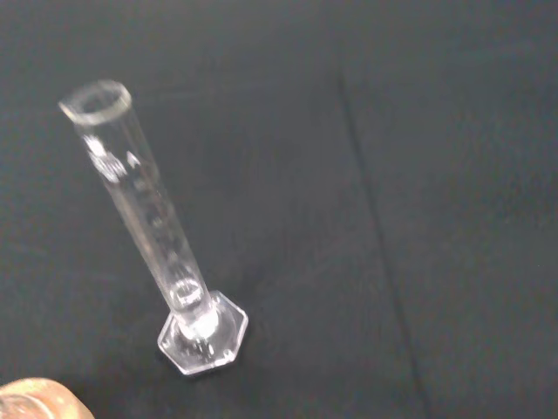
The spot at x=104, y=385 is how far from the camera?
Depth: 35.6 cm.

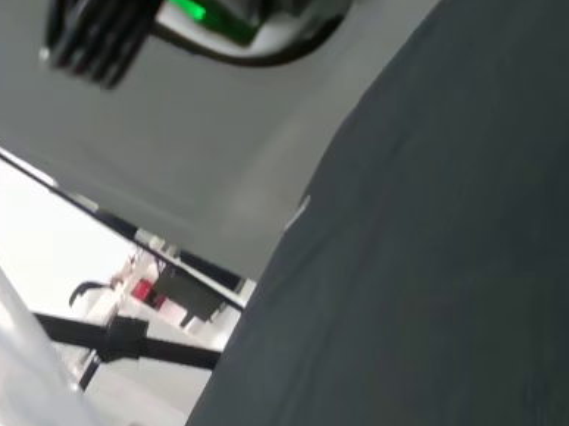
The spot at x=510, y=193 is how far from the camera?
Depth: 33.8 cm.

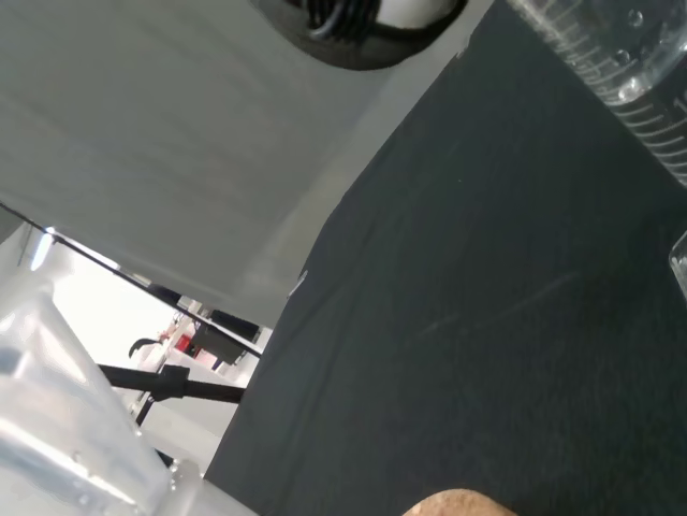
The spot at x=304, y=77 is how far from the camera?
Depth: 140.2 cm.

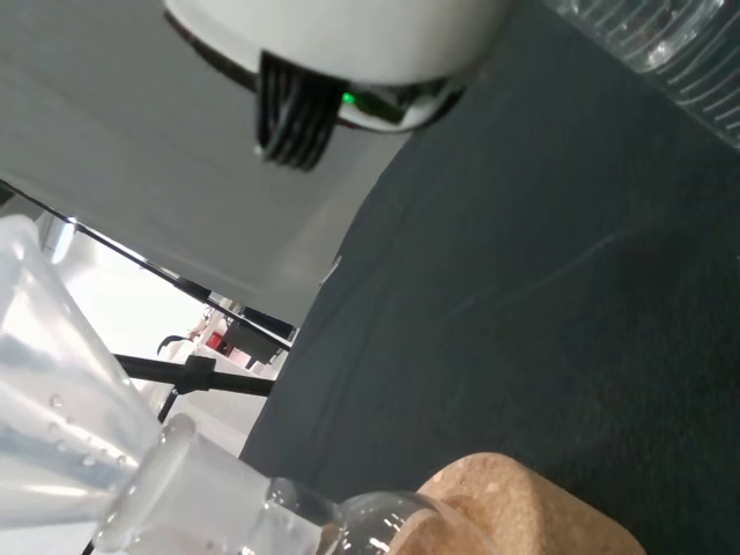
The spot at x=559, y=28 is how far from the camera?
Depth: 47.0 cm.

